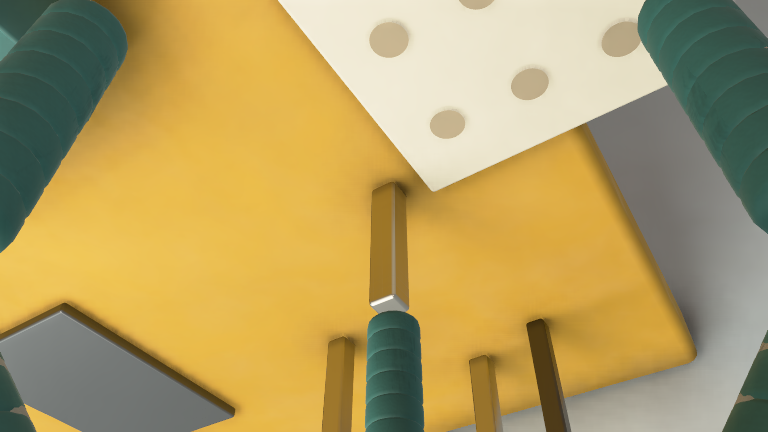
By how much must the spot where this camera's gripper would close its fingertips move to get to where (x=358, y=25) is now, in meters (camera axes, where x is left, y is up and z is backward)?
(0.011, 0.063, -0.126)

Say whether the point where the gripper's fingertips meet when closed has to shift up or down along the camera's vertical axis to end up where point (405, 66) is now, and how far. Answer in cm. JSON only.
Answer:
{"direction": "up", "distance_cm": 5.0}

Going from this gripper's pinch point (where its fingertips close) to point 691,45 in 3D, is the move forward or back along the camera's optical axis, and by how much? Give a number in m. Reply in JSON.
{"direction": "back", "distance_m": 0.038}

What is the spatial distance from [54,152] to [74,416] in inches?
18.61

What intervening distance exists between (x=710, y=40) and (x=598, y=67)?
0.621 ft

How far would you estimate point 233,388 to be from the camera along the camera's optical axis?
0.473 m

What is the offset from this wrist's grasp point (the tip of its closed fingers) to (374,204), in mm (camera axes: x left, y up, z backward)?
(5, -7, -192)

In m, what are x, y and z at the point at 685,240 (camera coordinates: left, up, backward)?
(-0.240, -0.020, -0.508)

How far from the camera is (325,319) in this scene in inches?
16.21

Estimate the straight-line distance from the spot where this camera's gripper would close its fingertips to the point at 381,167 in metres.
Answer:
0.192

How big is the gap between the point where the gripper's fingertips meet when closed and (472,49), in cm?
14.9

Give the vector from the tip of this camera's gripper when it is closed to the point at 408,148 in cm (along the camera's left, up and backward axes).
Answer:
(-1.1, 1.9, -17.0)

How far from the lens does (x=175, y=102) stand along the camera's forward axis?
29.3 cm

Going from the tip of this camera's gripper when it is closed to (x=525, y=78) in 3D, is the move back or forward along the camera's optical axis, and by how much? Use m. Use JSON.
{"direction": "forward", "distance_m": 0.142}

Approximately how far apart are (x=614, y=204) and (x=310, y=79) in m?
0.175

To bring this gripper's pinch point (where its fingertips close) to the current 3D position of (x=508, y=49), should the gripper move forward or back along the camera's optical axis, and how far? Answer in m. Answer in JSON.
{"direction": "forward", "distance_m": 0.133}

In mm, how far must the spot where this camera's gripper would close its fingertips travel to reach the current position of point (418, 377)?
59

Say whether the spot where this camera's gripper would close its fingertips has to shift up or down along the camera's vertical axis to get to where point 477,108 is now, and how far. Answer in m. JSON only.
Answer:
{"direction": "up", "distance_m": 0.035}

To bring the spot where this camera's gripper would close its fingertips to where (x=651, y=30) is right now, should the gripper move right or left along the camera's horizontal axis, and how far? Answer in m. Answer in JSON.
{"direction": "right", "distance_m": 0.042}

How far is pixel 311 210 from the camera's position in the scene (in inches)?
13.48
